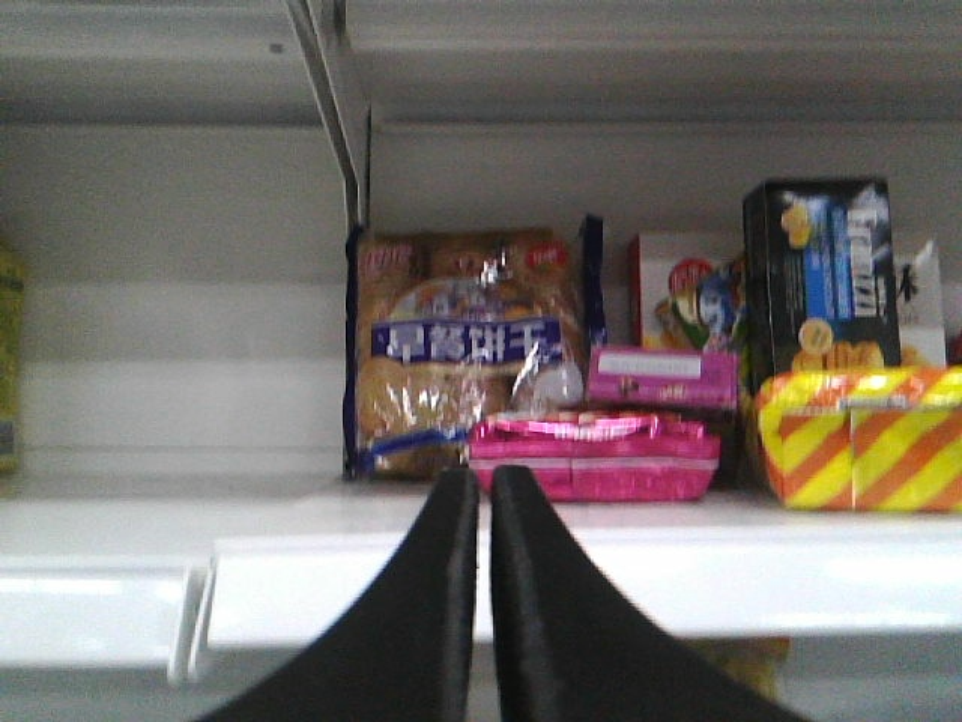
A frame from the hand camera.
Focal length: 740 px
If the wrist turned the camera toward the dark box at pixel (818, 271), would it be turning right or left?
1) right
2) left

1)

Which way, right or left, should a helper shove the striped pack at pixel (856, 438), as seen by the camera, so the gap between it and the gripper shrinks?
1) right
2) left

2)

